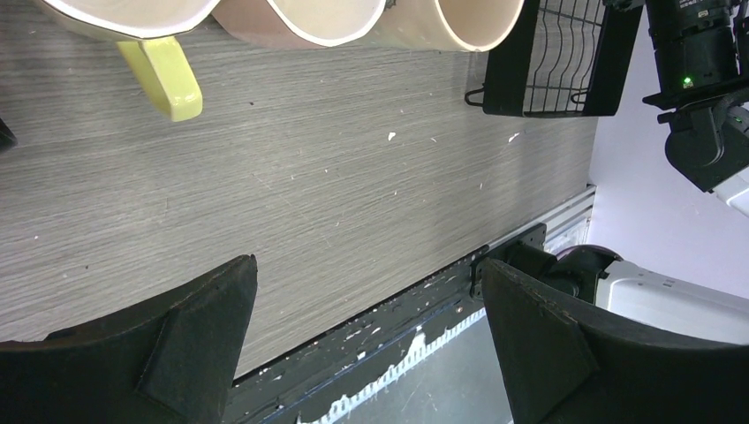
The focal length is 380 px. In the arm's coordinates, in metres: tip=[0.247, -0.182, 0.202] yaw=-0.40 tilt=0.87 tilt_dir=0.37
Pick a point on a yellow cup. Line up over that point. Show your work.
Yellow cup: pixel (155, 56)
Where the gripper would land: (208, 179)
Gap right in the picture ≈ -0.046 m
Gap up in the picture ≈ 0.077 m
Picture right, in the arm's axes = (cos(yaw), sin(yaw)) = (cos(-0.40), sin(-0.40)) = (0.921, -0.389)
Picture up, in the arm's axes = (-sin(yaw), cos(yaw)) = (0.389, 0.921)
Move = gap right · picture right + gap up · picture up = -0.046 · (0.921, -0.389) + 0.077 · (0.389, 0.921) = (-0.012, 0.089) m
Goal = tip + move = (0.247, -0.182) + (-0.012, 0.089) = (0.235, -0.093) m
Length of the move = √((-0.012)² + 0.089²) = 0.090 m
Lined up already (within 0.02 m)? 0.090 ≥ 0.02, so no
